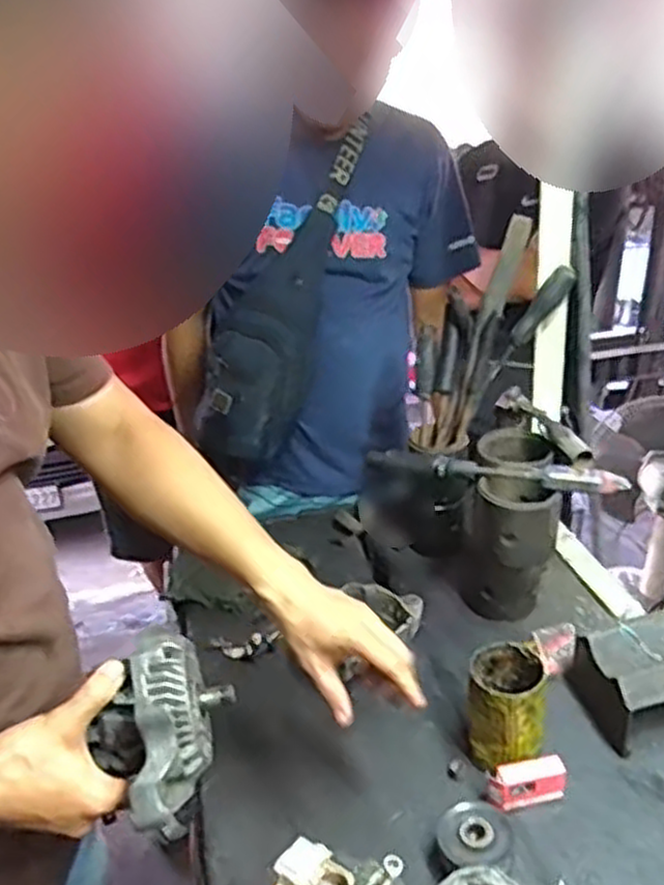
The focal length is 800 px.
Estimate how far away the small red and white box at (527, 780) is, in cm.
76.9
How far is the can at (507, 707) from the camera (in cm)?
80.3
